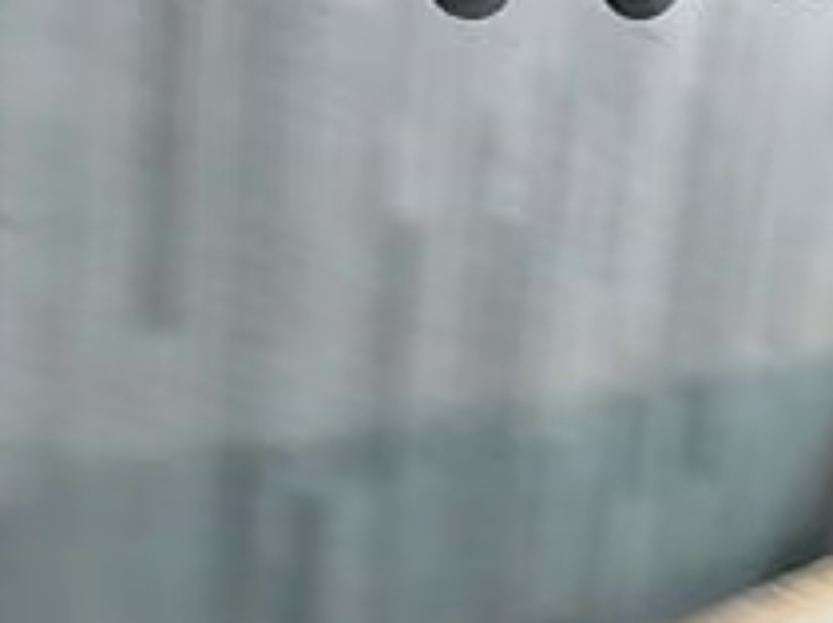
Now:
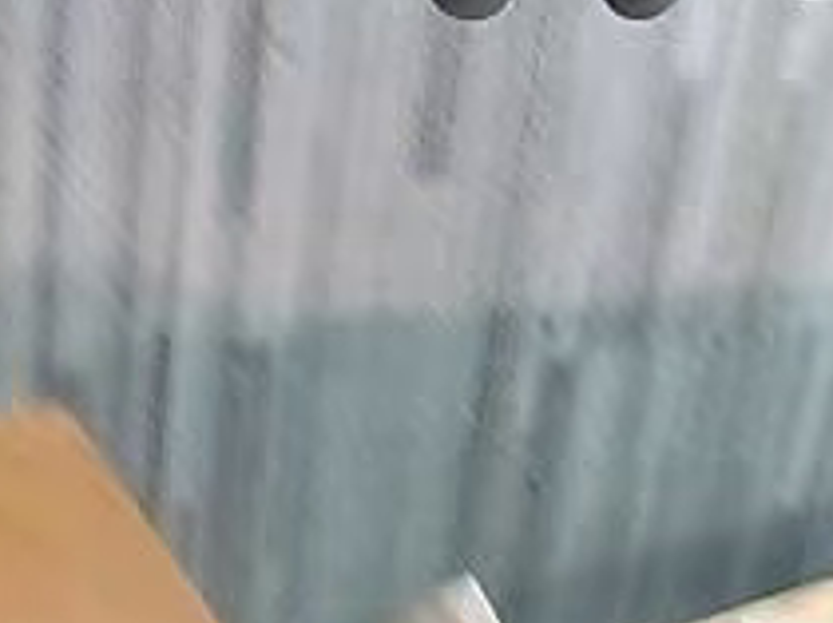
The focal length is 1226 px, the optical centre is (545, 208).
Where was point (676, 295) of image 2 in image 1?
[416, 423]
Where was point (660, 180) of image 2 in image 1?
[391, 316]
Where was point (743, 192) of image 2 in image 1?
[474, 321]
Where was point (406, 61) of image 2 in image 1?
[123, 221]
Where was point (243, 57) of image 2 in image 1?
out of view
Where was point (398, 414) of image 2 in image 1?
[137, 564]
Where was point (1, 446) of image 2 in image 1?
out of view
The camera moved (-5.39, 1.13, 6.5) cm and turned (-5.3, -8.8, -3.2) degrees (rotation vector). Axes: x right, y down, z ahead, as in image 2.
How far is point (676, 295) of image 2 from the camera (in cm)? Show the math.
Match in image 1: (416, 423)
Lens distortion: small
With the camera's turn undone = (416, 423) rotated by (5.3, 8.8, 3.2) degrees = (597, 305)
Parallax in x = 597 - 676 = -79 px
Pixels from centre = 597 - 545 = 52 px
Depth = (focal length · move right - pixels from centre · move ahead) / parallax = (1226 · (-5.39) - 52 · 6.5) / (-79) = (-6608.14 - 338) / (-79) = -6946.14 / (-79) = 87.9 cm
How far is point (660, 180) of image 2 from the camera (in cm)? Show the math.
Match in image 1: (391, 316)
Lens distortion: small
With the camera's turn undone = (391, 316) rotated by (5.3, 8.8, 3.2) degrees = (578, 198)
Parallax in x = 578 - 660 = -82 px
Pixels from centre = 578 - 545 = 33 px
Depth = (focal length · move right - pixels from centre · move ahead) / parallax = (1226 · (-5.39) - 33 · 6.5) / (-82) = (-6608.14 - 214.5) / (-82) = -6822.64 / (-82) = 83.2 cm
